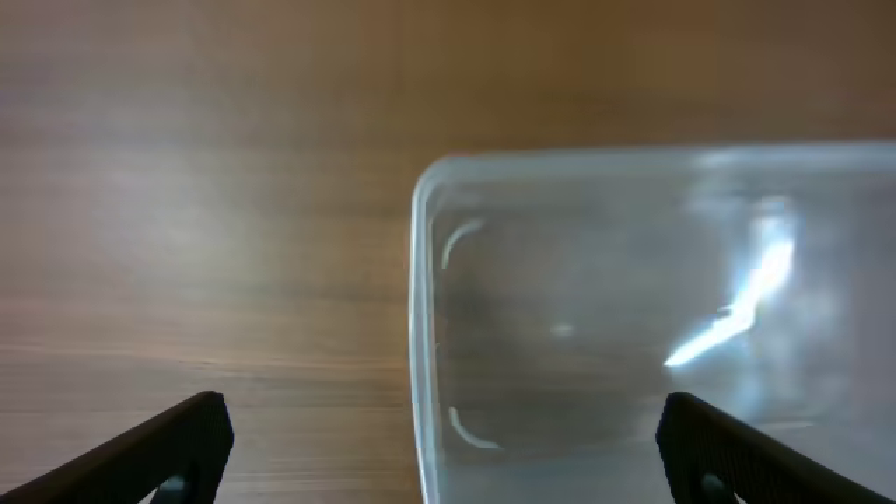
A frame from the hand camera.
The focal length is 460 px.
Prompt: Is the container at (636, 273) still farther away than 400 mm along the line the tool tip is pointing?
[A] No
[B] Yes
Response: A

Prompt: lateral offset of the container at (636, 273) from the gripper fingers?
[A] 117 mm to the left
[B] 117 mm to the right
Response: B

